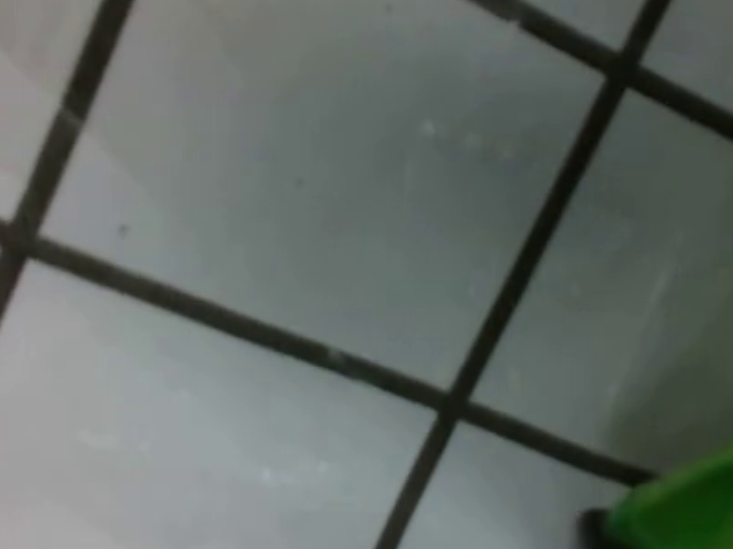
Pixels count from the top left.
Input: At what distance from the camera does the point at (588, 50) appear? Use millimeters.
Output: Close to 118 millimeters.
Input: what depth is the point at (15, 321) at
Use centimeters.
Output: That's 11.2 centimeters.
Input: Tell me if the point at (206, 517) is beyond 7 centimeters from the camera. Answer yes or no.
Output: Yes
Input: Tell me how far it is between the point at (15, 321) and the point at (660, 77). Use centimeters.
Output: roughly 7.3 centimeters
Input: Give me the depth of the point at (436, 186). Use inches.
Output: I'd estimate 4.6 inches.
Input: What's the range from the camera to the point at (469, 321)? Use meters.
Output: Somewhere near 0.122 meters.
